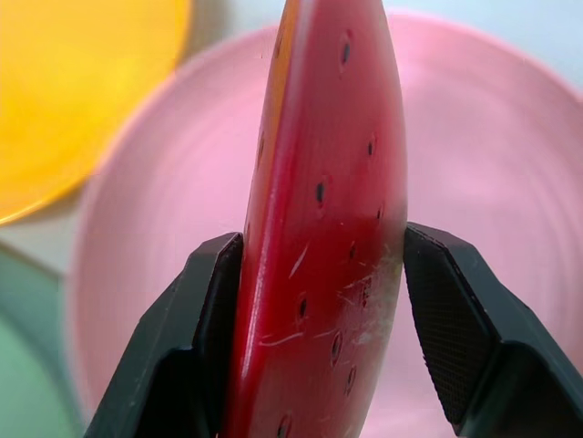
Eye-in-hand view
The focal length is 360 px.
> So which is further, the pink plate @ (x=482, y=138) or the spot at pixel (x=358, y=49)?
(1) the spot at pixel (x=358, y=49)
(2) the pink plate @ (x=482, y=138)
(2)
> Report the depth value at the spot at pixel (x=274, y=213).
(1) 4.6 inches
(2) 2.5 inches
(2)
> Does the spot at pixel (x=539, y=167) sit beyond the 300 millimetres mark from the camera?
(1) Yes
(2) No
(2)
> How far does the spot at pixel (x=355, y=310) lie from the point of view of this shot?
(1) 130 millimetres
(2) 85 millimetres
(2)
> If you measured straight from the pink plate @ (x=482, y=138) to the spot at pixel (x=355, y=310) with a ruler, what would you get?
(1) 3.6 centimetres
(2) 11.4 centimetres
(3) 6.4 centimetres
(2)
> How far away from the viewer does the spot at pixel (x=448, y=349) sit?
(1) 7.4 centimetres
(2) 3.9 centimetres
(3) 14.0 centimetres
(1)
